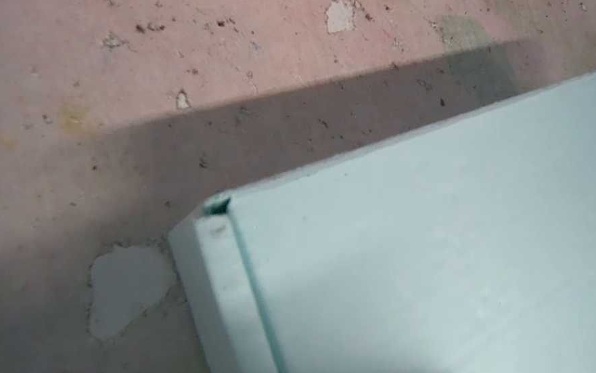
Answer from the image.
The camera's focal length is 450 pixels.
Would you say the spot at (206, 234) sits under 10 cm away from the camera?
yes

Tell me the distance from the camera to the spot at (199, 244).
8.4 cm from the camera.

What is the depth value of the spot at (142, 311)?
The depth is 11.7 cm.

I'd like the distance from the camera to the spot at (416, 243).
About 10.0 cm from the camera.

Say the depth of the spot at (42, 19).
The depth is 11.9 cm.

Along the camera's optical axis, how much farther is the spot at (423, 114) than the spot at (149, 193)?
Just about 4.0 cm.

